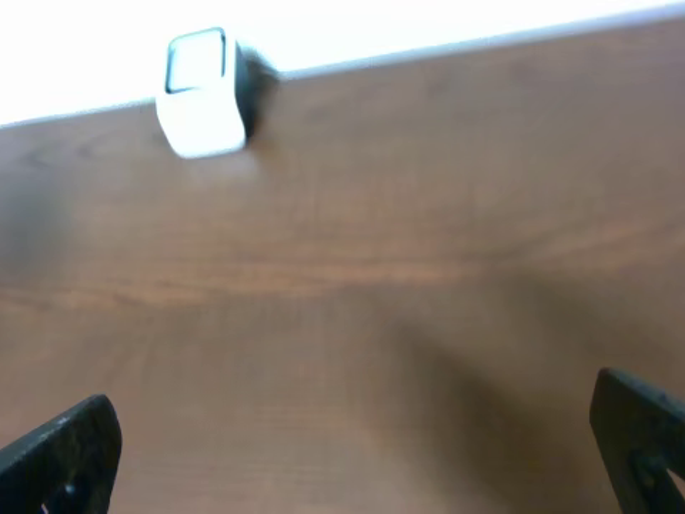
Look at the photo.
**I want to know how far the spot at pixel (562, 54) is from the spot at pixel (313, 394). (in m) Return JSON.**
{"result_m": 0.446}

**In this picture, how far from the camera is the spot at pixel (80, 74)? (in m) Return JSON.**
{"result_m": 0.628}

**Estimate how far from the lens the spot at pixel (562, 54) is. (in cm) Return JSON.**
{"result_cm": 49.8}

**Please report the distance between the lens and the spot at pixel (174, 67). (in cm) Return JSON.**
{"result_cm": 50.5}

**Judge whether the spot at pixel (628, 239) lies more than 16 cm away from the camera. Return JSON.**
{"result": true}

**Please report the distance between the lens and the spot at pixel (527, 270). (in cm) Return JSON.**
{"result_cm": 33.5}

